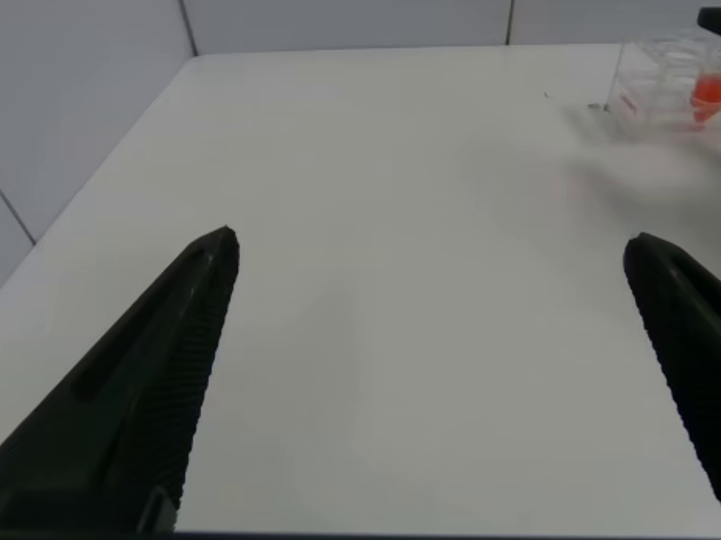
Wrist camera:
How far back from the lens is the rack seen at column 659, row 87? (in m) About 0.439 meters.
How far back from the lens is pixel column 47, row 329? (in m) About 0.303 meters.
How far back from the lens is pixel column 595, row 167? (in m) About 0.399 meters.
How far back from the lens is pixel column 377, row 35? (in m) About 0.600 meters.
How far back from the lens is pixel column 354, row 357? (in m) About 0.276 meters.
